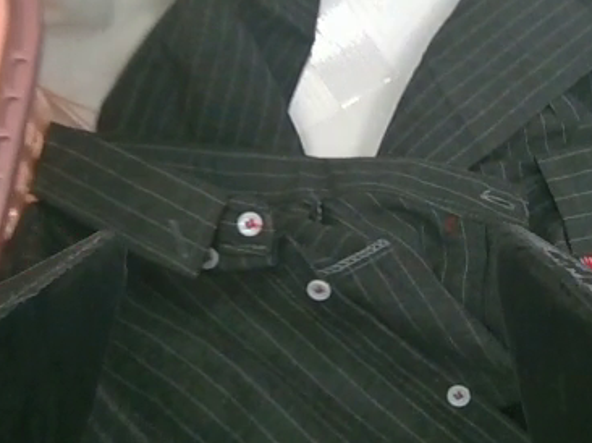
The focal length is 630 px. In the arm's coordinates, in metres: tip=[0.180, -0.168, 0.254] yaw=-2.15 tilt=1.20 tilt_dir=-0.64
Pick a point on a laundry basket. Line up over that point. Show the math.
Laundry basket: pixel (15, 81)
Where the gripper would land: (269, 310)
Offset right in the image ≈ -0.099 m
Offset up in the image ≈ 0.069 m
Image right, in the arm's axes = (cos(yaw), sin(yaw)) = (cos(-2.15), sin(-2.15)) = (-0.547, -0.837)
Image up, in the arm's axes = (-sin(yaw), cos(yaw)) = (0.837, -0.547)
Move = offset right · image right + offset up · image up = -0.099 · (-0.547, -0.837) + 0.069 · (0.837, -0.547) = (0.112, 0.045) m
Goal = tip + move = (0.180, -0.168) + (0.112, 0.045) = (0.292, -0.123) m
Length of the move = √(0.112² + 0.045²) = 0.121 m
Already lined up (within 0.02 m)? 0.121 ≥ 0.02, so no
